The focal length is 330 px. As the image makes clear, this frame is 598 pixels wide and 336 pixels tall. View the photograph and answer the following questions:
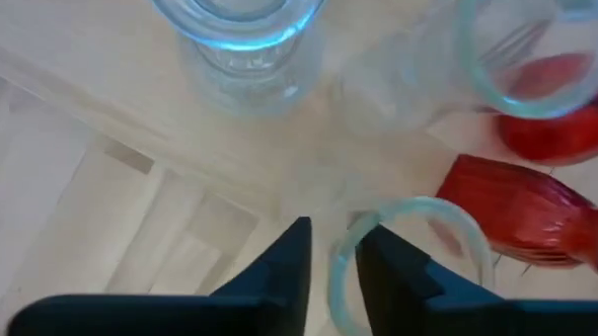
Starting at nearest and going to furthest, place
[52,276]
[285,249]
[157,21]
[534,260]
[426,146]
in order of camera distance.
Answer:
[285,249] → [534,260] → [157,21] → [426,146] → [52,276]

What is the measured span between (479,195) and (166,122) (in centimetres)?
20.0

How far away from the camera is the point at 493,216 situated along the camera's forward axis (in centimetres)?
18.0

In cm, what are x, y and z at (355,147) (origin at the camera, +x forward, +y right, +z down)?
(22.5, 3.8, -1.4)

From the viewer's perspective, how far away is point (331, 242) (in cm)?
23.1

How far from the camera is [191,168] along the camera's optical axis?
0.705 ft

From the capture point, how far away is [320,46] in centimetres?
21.6

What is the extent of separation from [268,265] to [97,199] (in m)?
0.235

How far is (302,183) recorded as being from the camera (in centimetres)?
22.4

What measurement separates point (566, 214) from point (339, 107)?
0.136m

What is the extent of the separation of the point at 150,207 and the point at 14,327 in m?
0.237

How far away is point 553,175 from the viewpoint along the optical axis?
29.0cm

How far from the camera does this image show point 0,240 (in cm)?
24.7

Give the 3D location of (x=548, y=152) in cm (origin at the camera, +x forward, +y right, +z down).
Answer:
(20.4, 15.8, -1.0)

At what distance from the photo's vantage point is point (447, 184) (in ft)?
0.753

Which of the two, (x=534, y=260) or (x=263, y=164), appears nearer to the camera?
(x=534, y=260)

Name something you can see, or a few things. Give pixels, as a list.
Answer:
- clear vase (412,212)

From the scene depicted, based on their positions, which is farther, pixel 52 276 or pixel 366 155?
pixel 52 276
